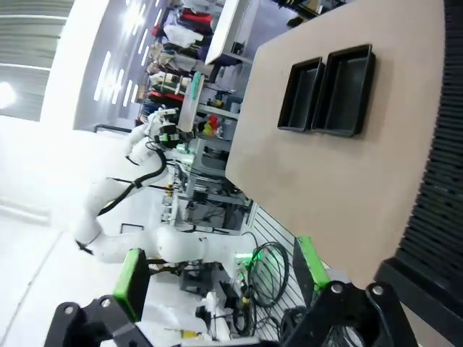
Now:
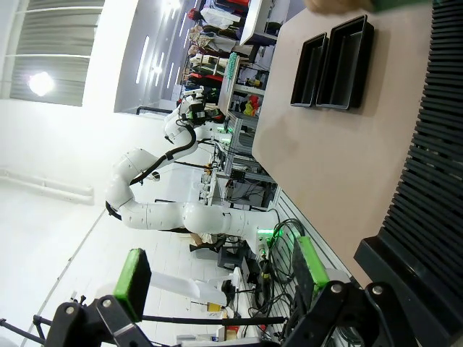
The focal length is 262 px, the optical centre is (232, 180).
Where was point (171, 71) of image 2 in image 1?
[128, 88]
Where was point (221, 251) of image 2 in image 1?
[182, 275]
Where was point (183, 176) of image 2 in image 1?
[144, 198]
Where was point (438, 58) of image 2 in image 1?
[452, 92]
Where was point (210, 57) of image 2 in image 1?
[172, 76]
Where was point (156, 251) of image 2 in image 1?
[116, 274]
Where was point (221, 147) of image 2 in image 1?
[183, 168]
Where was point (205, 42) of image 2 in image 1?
[165, 60]
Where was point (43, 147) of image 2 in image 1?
out of view
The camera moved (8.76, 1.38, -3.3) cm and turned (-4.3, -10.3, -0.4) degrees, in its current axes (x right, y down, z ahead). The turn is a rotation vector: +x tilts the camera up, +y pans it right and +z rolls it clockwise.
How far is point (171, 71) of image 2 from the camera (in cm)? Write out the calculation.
Match in image 1: (128, 88)
Lens distortion: too large to triangulate
Estimated depth ~ 663.7 cm
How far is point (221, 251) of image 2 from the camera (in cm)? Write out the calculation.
Match in image 1: (182, 275)
Lens distortion: too large to triangulate
Estimated depth ~ 380.6 cm
